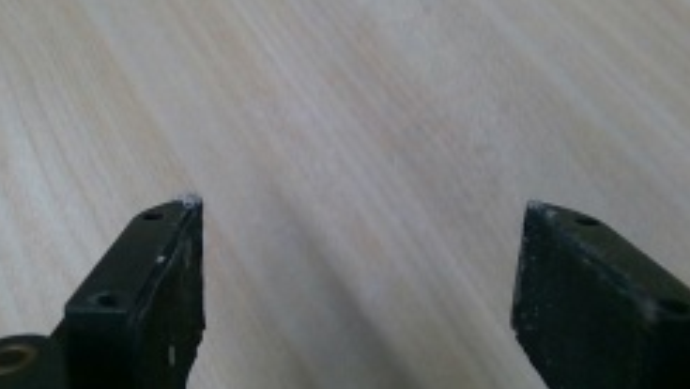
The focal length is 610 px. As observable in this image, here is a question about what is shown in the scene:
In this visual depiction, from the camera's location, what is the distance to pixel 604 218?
0.135m

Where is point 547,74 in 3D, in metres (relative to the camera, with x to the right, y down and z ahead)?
(0.046, -0.027, 0.144)

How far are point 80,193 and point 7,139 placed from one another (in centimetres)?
2.5

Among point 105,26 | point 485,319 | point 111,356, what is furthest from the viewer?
point 105,26

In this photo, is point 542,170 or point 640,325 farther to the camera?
point 542,170

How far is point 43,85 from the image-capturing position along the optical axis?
0.149 metres

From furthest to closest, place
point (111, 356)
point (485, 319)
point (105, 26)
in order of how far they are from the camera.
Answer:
point (105, 26) > point (485, 319) > point (111, 356)

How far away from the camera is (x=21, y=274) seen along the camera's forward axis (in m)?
0.137

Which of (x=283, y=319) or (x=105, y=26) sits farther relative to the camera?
(x=105, y=26)

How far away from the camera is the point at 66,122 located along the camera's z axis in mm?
146

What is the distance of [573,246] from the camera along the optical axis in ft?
0.275

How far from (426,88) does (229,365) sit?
77 millimetres

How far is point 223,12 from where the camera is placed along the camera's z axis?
15.2 cm

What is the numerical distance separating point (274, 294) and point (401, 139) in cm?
4.5

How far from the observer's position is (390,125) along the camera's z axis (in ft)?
0.467

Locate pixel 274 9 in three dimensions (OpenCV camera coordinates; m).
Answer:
(-0.018, -0.046, 0.152)

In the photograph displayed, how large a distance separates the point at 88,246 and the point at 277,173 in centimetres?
4.7

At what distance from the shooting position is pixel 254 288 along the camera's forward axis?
0.439ft

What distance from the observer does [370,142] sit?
0.142 m

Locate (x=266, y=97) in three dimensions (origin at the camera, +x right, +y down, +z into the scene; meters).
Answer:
(-0.019, -0.023, 0.146)

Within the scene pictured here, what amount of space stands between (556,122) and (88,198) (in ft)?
0.358

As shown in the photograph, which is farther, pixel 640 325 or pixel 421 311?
pixel 421 311

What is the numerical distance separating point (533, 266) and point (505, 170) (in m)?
0.049
